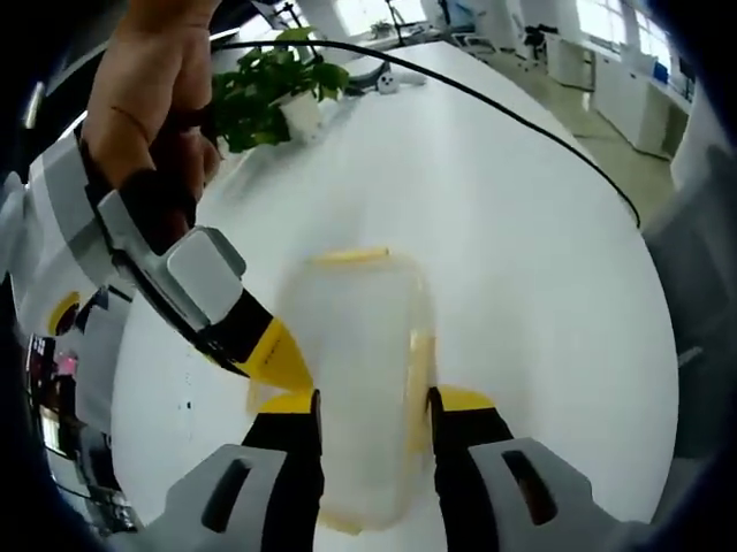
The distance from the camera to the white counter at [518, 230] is 21 cm.
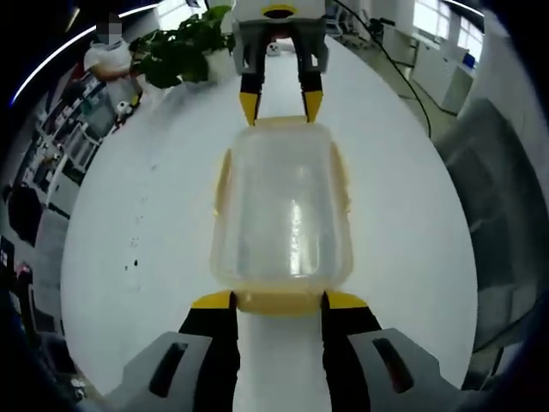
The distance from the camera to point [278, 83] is 40 cm.
